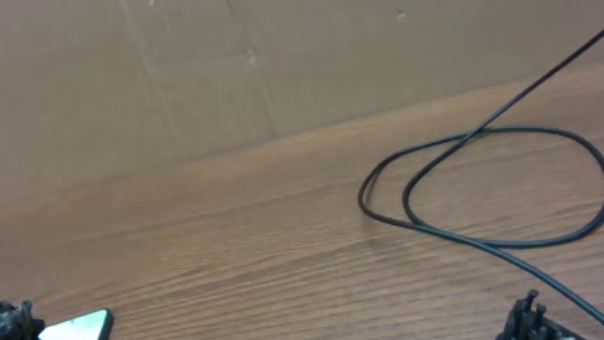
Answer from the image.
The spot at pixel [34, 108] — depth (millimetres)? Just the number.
684
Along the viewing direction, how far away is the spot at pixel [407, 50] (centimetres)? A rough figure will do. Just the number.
58
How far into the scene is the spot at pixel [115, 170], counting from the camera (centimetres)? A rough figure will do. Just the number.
72
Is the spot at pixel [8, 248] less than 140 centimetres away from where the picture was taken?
yes
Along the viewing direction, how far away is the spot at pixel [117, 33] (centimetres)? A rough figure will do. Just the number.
61
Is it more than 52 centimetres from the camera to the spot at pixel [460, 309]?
no
